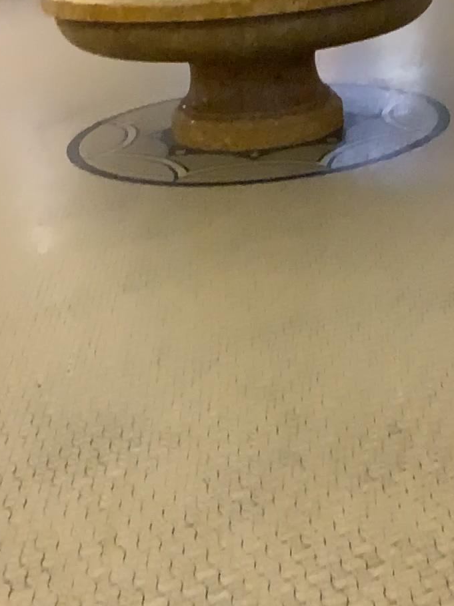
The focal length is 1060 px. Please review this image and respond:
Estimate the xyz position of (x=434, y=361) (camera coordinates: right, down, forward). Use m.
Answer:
(0.57, 0.16, 2.90)

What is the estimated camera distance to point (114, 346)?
3216 millimetres

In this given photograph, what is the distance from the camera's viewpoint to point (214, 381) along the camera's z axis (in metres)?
2.94

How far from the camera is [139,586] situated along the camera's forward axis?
2165mm

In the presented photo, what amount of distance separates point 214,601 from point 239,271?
170cm

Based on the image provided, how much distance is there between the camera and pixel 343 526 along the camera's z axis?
7.45ft

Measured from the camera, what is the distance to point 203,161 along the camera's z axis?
4.60 metres

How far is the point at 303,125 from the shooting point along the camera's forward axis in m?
4.75

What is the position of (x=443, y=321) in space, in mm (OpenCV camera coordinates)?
(641, 54, 3114)

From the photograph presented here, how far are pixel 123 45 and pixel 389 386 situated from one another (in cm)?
234

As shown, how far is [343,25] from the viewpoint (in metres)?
4.60

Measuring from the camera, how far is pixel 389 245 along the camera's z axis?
146 inches

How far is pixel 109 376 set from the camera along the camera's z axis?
3042mm

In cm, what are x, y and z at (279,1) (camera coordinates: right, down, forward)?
(22, -128, 449)
